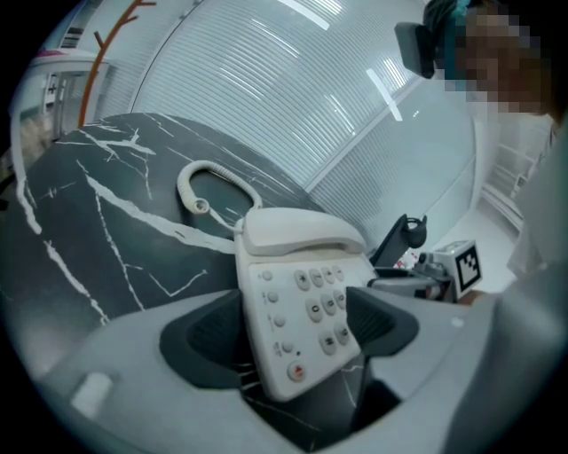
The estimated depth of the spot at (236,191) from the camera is 22.0 cm.
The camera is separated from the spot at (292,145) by 60.3 cm.
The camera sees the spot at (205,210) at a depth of 11.8 cm.
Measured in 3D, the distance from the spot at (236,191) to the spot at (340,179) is 69.5 cm.
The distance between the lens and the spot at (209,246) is 11.9 cm.
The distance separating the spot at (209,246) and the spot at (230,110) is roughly 66.1 cm.
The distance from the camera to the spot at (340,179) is 74.1 cm.
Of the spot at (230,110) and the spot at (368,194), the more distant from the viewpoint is the spot at (368,194).
